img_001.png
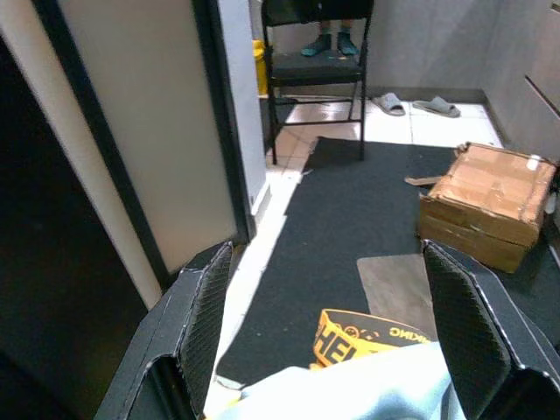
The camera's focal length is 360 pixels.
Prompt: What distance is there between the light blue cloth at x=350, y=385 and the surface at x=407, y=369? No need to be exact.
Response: approx 29 millimeters

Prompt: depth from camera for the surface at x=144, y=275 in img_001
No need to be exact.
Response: Looks like 884 millimeters.

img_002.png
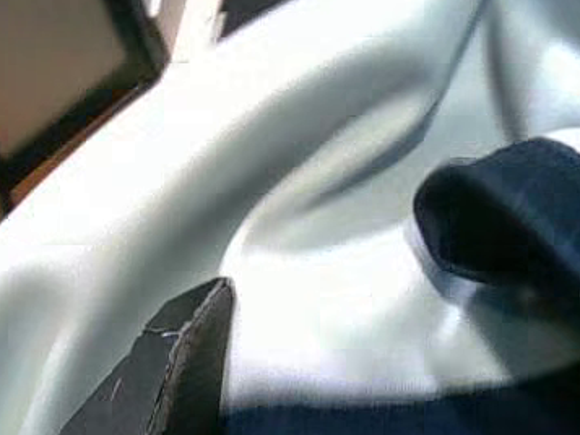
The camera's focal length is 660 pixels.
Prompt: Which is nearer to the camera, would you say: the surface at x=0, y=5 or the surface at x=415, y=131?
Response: I'd say the surface at x=415, y=131.

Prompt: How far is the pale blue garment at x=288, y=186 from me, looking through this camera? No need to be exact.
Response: It's about 117 millimeters away.

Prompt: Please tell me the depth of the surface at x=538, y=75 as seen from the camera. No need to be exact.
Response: It's roughly 110 millimeters from the lens.

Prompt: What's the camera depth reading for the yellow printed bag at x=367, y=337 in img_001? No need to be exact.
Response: Roughly 325 millimeters from the viewpoint.

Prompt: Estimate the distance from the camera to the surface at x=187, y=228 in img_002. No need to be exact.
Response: About 113 millimeters.

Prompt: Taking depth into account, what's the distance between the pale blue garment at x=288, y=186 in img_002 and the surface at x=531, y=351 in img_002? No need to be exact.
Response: Estimated: 49 millimeters.

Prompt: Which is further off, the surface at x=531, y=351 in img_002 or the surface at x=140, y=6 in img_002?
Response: That would be the surface at x=140, y=6 in img_002.

